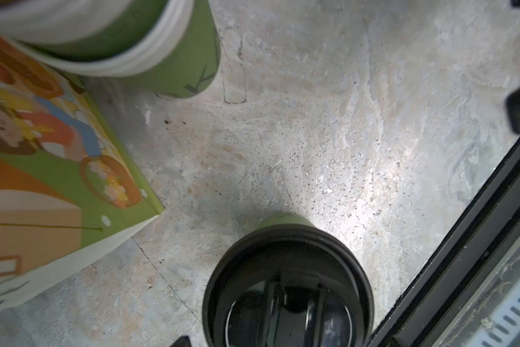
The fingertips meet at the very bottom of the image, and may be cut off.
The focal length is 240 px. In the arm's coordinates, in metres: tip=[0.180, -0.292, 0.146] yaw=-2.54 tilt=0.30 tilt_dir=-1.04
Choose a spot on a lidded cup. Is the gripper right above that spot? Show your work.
Lidded cup: pixel (288, 316)
Going straight down, the gripper lands at: (288, 331)
Offset right in the picture ≈ 0.000 m
Offset up in the picture ≈ 0.007 m
Picture right, in the arm's axes = (cos(yaw), sin(yaw)) = (cos(-2.54), sin(-2.54)) = (-0.824, -0.566)
Picture up, in the arm's axes = (-sin(yaw), cos(yaw)) = (0.566, -0.824)
Move = offset right × picture right + offset up × picture up = 0.000 × (-0.824, -0.566) + 0.007 × (0.566, -0.824) = (0.004, -0.006) m
New position = tip + move = (0.180, -0.292) + (0.004, -0.006) = (0.184, -0.298) m
Length of the move = √(0.004² + (-0.006)²) = 0.007 m
Lined up (within 0.02 m)? 0.007 < 0.02, so yes
